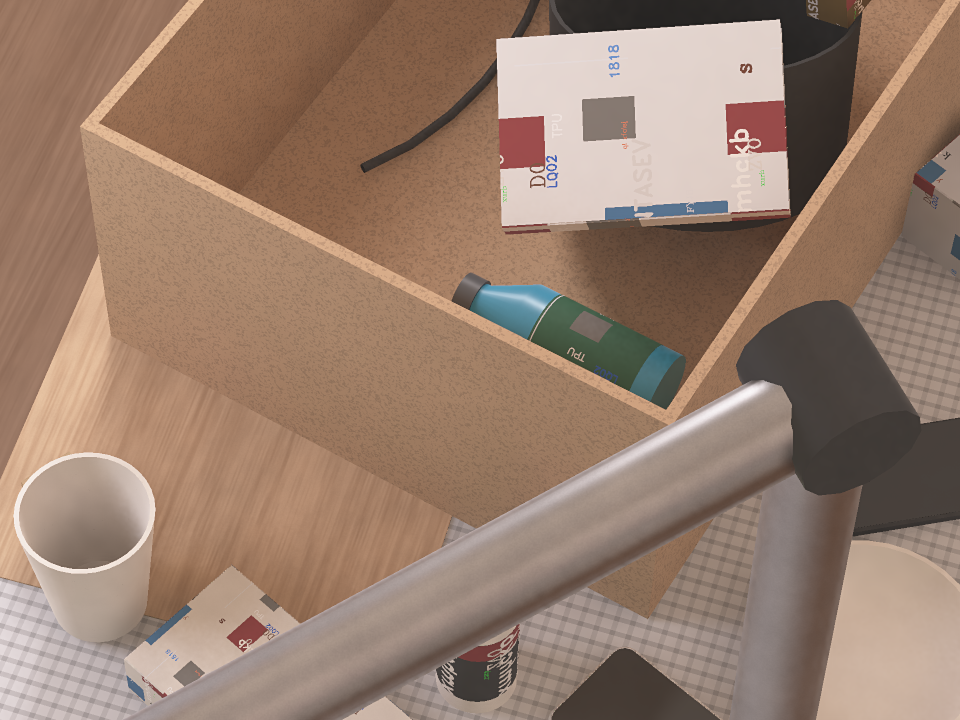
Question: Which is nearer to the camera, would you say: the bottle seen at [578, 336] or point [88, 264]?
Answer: the bottle seen at [578, 336]

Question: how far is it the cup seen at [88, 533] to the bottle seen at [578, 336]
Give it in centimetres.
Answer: 33 centimetres

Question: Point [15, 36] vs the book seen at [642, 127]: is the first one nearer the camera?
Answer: no

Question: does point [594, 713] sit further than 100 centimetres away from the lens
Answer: yes

